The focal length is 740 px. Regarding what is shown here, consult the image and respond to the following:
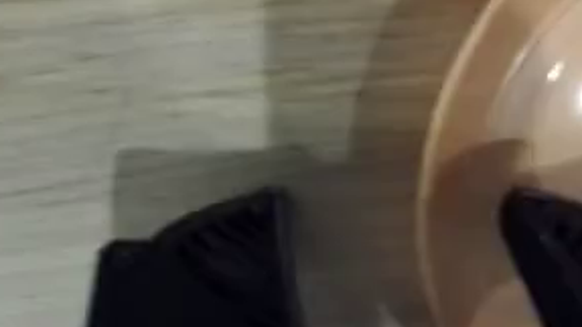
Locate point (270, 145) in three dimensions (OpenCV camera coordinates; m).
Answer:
(-0.006, -0.005, 0.207)

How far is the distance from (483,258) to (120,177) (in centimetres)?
10.2

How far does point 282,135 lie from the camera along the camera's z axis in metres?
0.207

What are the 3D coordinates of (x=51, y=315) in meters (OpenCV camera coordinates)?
(-0.069, 0.044, 0.208)

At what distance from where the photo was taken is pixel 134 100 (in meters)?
0.198

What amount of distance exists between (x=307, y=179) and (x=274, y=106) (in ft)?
0.076

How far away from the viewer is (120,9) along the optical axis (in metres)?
0.192

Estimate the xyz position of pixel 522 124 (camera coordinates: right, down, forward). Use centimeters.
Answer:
(6.2, -1.0, 20.5)

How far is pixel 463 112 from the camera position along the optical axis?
20.2 cm

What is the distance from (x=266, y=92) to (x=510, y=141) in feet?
0.219

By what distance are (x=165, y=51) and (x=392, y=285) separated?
95mm

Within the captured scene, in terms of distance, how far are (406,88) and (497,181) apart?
3.5 cm

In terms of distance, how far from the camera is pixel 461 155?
0.203m

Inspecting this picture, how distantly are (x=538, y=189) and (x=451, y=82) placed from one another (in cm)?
3.9

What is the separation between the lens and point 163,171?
0.669 ft

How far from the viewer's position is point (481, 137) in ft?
0.667

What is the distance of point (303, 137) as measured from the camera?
0.681 feet

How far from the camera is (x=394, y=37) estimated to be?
0.674 ft
